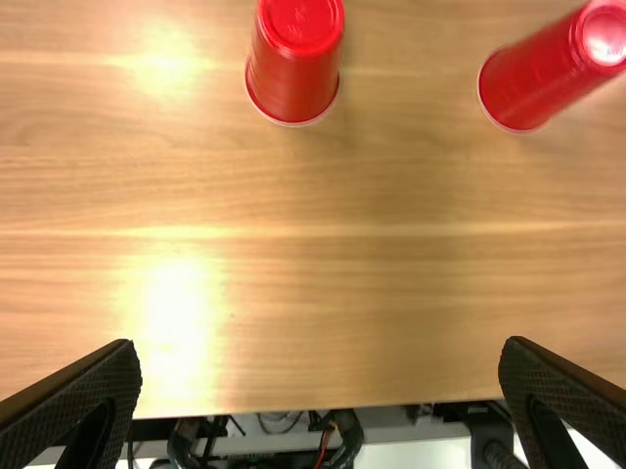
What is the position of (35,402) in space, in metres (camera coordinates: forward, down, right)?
(0.061, 0.027, -0.045)

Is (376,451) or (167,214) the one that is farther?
(376,451)

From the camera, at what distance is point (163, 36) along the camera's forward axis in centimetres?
36.5

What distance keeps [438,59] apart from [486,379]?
0.345 metres

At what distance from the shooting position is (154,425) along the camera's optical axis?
0.394 metres

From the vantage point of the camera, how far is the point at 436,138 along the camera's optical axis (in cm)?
40.1

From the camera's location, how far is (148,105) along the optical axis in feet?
1.191

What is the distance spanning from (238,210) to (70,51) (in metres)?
0.214

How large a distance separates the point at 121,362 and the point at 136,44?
377 millimetres

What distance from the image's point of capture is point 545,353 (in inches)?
2.89

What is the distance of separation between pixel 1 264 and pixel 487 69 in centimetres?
51.0

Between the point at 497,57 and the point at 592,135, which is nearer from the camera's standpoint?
the point at 497,57

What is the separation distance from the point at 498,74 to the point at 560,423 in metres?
0.393

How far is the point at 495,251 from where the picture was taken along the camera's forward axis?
408mm

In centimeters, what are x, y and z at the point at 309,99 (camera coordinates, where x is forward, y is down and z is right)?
(34.0, -11.9, -0.6)

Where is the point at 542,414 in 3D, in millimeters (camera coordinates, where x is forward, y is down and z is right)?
(67, 32, 40)

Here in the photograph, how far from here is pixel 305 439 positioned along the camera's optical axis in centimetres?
42.0

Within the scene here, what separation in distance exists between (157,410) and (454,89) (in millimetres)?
441

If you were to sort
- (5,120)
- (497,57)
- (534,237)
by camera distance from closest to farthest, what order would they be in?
(5,120)
(497,57)
(534,237)

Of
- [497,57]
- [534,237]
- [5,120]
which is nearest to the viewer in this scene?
[5,120]

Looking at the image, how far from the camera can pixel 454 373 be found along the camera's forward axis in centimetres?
40.1

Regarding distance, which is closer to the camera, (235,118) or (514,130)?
(235,118)

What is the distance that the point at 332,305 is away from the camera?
384 millimetres
